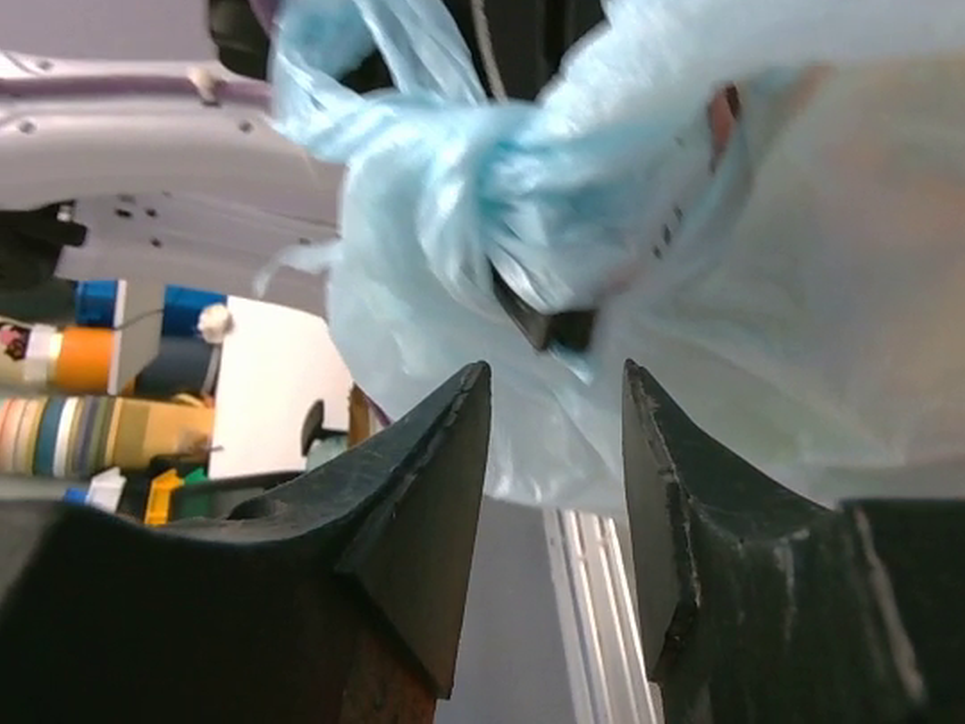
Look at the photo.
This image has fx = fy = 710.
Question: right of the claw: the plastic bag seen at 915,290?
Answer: Yes.

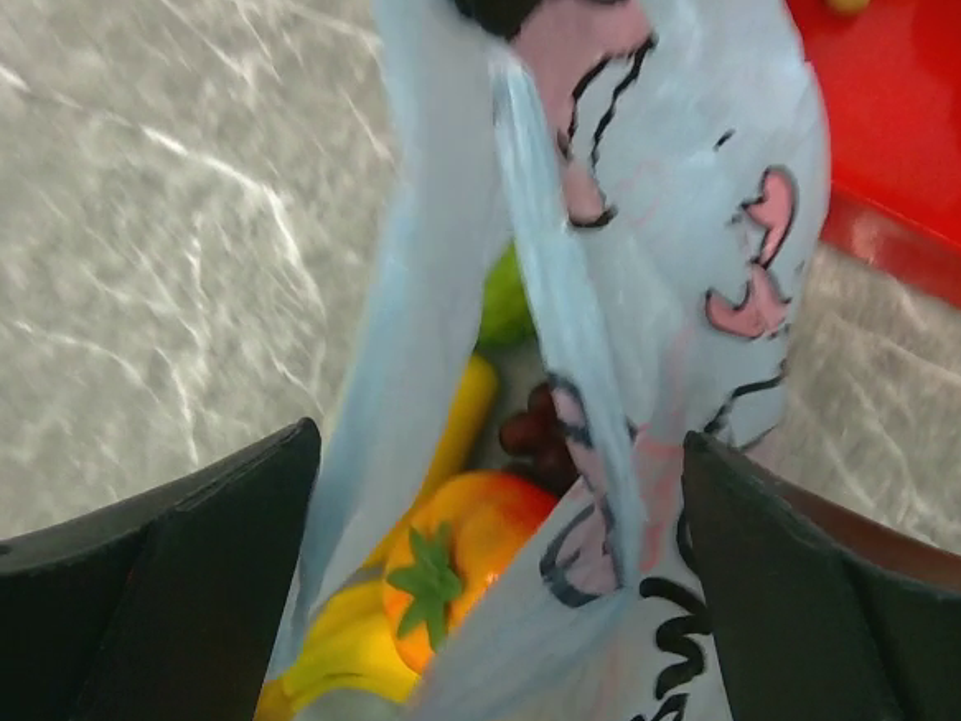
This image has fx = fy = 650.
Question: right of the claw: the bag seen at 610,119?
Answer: Yes.

